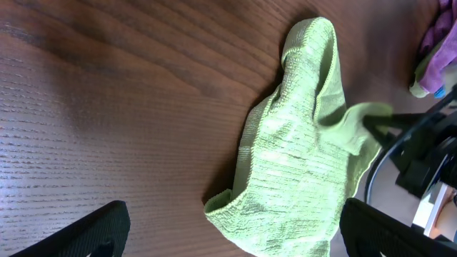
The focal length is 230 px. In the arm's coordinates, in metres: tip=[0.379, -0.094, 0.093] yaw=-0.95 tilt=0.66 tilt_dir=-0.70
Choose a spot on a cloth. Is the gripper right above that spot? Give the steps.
Cloth: at (300, 164)
Going straight down, the gripper lands at: (146, 139)
Error right in the picture ≈ 0.179 m
Error up in the picture ≈ -0.066 m
Picture right, in the arm's axes = (cos(yaw), sin(yaw)) = (cos(-0.95), sin(-0.95)) = (0.582, -0.813)
Picture up, in the arm's axes = (-sin(yaw), cos(yaw)) = (0.813, 0.582)
Move = error right × picture right + error up × picture up = 0.179 × (0.582, -0.813) + (-0.066) × (0.813, 0.582) = (0.051, -0.184) m
Target = tip + move = (0.379, -0.094) + (0.051, -0.184) = (0.430, -0.278) m
Length of the move = √(0.051² + (-0.184)²) = 0.191 m
Lined up (within 0.02 m)? 0.191 ≥ 0.02, so no
